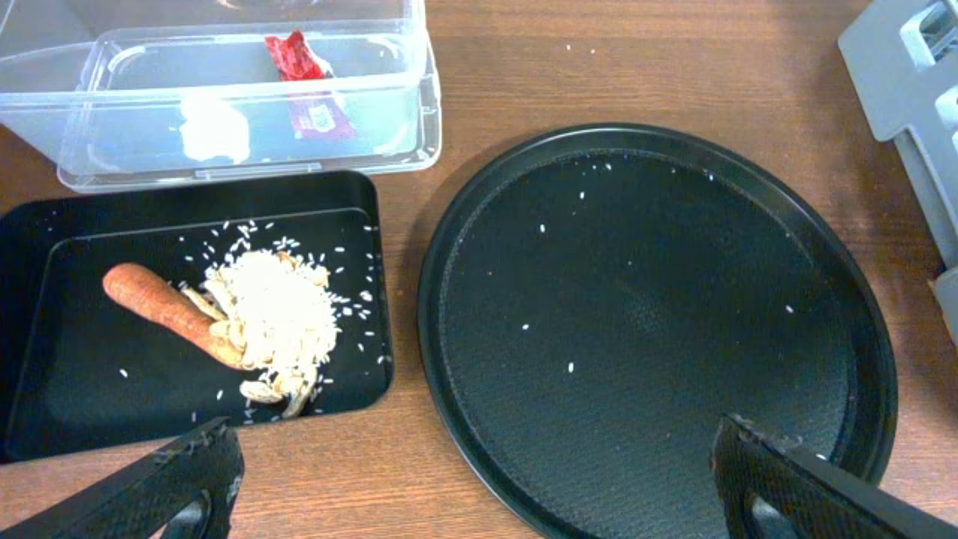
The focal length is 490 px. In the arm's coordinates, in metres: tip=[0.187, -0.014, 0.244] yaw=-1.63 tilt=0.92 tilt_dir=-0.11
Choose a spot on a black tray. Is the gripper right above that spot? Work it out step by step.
Black tray: pixel (75, 409)
Where the gripper would land: (452, 491)
Offset right in the picture ~ -0.258 m
Offset up in the picture ~ 0.047 m
Picture right, in the arm's axes = (cos(yaw), sin(yaw)) = (cos(-1.63), sin(-1.63)) = (-0.059, -0.998)
Picture up, in the arm's axes = (-sin(yaw), cos(yaw)) = (0.998, -0.059)
Move = offset right * picture right + offset up * picture up = -0.258 * (-0.059, -0.998) + 0.047 * (0.998, -0.059) = (0.062, 0.255) m
New position = tip + move = (0.187, -0.014) + (0.062, 0.255) = (0.249, 0.241) m
Distance to move = sqrt(0.062**2 + 0.255**2) = 0.262 m
Lined up (within 0.02 m)? 0.262 >= 0.02, so no
